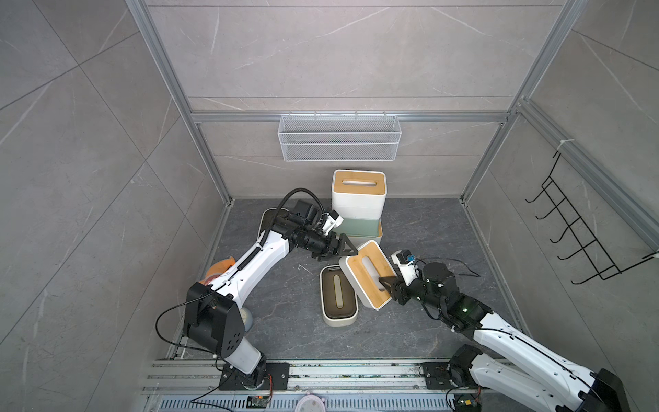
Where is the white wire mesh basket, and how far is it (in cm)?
(313, 144), 100.8 cm
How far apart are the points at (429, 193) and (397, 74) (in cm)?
62.4
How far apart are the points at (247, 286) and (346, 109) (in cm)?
72.7
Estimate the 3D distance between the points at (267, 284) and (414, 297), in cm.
54.3
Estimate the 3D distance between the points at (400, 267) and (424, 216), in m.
0.555
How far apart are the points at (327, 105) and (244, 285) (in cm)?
71.5
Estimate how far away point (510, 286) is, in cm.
98.4
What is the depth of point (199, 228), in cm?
99.4
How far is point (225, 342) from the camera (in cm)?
44.0
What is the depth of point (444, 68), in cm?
83.1
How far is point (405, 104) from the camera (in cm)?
91.8
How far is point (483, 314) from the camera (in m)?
0.552
